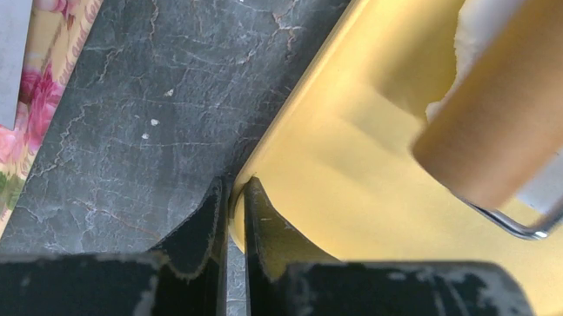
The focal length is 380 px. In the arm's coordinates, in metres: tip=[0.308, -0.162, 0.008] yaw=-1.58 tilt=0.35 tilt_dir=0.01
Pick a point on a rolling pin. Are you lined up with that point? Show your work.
Rolling pin: pixel (529, 96)
Where the gripper would land: (236, 183)
Error right in the picture ≈ 0.071 m
Error up in the picture ≈ 0.055 m
Picture right, in the arm's axes = (cos(yaw), sin(yaw)) = (cos(-1.58), sin(-1.58)) = (-0.009, -1.000)
Picture up, in the arm's axes = (-sin(yaw), cos(yaw)) = (1.000, -0.009)
Move = error right × picture right + error up × picture up = 0.071 × (-0.009, -1.000) + 0.055 × (1.000, -0.009) = (0.054, -0.071) m
New position = tip + move = (0.308, -0.162) + (0.054, -0.071) = (0.362, -0.233) m
Distance to move = √(0.054² + (-0.071)²) = 0.089 m
Lined up (within 0.02 m)? 0.089 ≥ 0.02, so no
